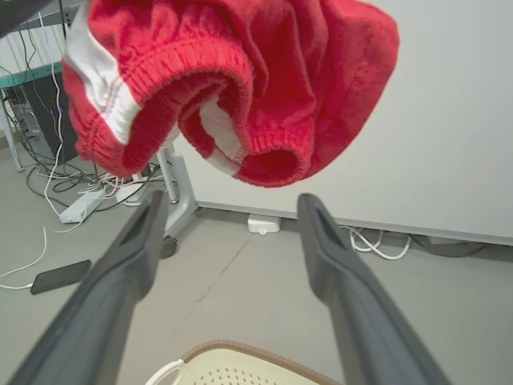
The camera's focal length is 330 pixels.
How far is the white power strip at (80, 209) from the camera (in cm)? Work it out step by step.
True size ≈ 21.4 cm
Opposite edges: (64, 223), (103, 190)
Size in the image = √((103 − 64)² + (223 − 190)²) = 51 px
Distance from the camera = focal length × true size ÷ size in the image = 330 × 21.4 ÷ 51 = 138.5 cm
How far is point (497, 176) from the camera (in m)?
0.612
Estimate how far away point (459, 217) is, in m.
0.683
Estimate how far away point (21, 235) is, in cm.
120.2
